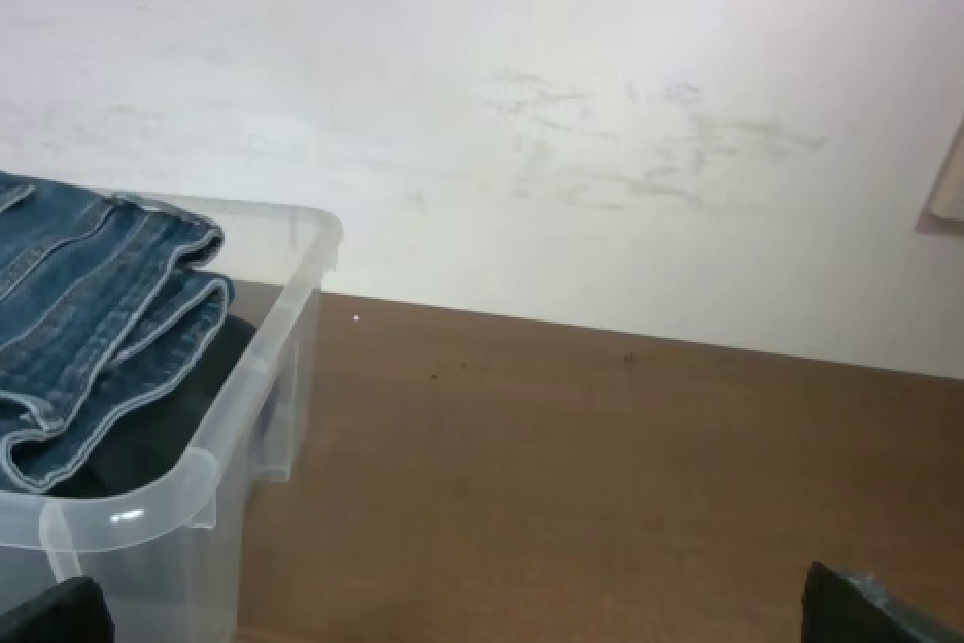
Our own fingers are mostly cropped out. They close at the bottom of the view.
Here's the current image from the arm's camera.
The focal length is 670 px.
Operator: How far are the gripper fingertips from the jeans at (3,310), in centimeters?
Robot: 26.2
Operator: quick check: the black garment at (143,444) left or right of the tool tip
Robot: left
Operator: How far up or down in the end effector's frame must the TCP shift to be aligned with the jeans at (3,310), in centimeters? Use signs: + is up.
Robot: -2.2
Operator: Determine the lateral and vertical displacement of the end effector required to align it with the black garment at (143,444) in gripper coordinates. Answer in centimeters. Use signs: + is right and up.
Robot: [-11.1, -6.2]
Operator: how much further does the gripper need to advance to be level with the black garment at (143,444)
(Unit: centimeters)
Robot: 14.9
